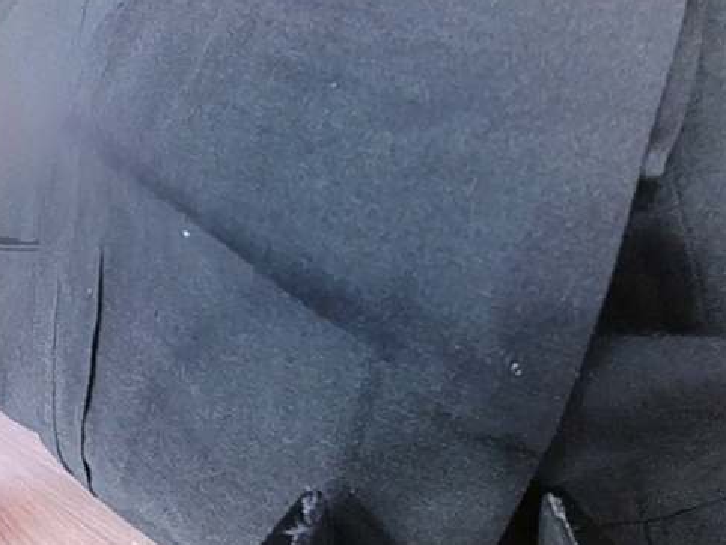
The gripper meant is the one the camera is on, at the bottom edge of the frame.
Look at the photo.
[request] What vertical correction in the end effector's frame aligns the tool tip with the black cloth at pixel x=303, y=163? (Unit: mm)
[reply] Move 60 millimeters up.
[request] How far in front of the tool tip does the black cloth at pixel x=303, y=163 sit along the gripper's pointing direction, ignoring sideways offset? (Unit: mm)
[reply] 45 millimeters forward.
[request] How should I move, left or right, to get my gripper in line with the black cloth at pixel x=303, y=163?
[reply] I'd say left.
